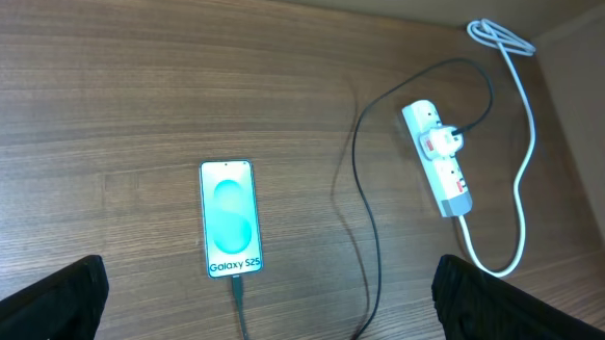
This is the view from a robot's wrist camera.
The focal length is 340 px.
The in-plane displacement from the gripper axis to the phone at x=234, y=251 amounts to 5 centimeters left and 23 centimeters down.
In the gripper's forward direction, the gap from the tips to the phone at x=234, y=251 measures 26 centimeters.
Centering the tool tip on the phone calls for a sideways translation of 5 centimeters left.
